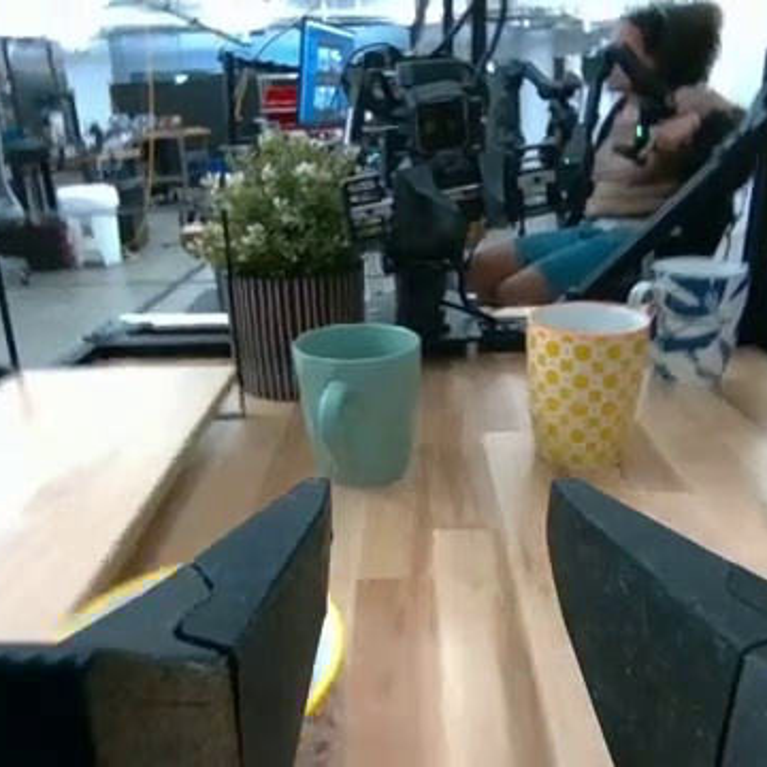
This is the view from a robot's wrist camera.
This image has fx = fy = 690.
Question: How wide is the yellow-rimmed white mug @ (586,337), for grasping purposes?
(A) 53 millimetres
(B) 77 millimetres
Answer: B

